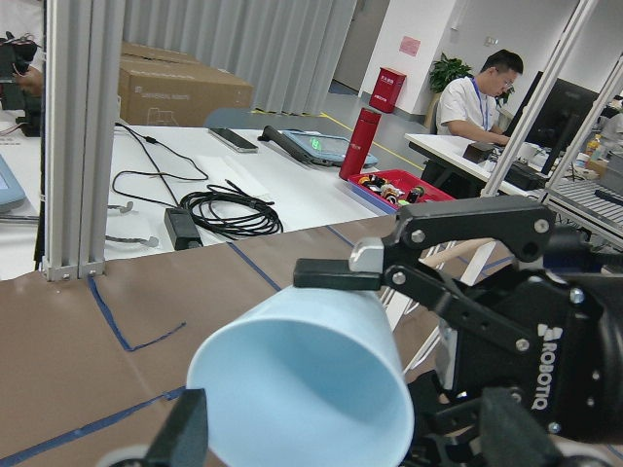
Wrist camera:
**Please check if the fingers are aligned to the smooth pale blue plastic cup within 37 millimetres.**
yes

